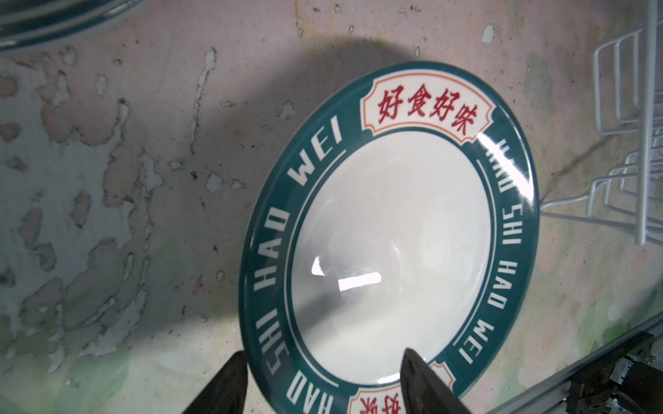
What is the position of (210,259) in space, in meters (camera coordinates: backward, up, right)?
(-0.114, -0.015, -0.055)

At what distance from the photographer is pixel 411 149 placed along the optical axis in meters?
0.12

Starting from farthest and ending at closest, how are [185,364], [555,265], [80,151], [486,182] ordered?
[555,265] > [486,182] > [185,364] > [80,151]

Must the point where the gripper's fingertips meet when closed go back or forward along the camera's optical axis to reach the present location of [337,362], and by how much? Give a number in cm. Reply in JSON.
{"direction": "forward", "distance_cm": 3.3}

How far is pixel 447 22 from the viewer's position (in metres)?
0.14

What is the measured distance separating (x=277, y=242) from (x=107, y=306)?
0.265 ft

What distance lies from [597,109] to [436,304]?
0.23 m

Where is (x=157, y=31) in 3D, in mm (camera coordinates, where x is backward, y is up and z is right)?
(-93, 73, -65)

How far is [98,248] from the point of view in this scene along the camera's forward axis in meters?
0.10

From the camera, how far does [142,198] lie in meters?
0.10

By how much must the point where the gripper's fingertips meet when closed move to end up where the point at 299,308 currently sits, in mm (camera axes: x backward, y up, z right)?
(-22, 13, -10)

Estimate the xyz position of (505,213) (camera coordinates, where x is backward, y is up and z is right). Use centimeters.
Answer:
(-14.6, 0.8, 11.5)

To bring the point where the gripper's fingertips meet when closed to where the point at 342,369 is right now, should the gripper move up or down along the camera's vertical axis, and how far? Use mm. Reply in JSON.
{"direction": "down", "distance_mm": 23}

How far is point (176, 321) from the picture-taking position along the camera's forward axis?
11.3cm

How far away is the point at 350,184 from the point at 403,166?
0.03 m

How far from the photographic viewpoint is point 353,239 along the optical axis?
12.8 centimetres

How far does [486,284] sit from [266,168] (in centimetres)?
15.8

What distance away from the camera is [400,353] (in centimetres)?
14.8

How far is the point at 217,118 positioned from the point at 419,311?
0.16m

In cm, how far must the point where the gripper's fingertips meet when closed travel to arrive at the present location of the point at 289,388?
2.4

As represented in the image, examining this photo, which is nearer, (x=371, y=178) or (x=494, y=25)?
(x=371, y=178)

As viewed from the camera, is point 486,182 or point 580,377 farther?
point 580,377

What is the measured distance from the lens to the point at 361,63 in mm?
125

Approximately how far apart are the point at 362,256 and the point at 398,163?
5.2cm

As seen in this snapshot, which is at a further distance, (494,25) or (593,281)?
(593,281)

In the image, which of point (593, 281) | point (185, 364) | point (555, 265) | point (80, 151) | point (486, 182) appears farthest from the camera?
point (593, 281)

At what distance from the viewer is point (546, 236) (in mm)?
219
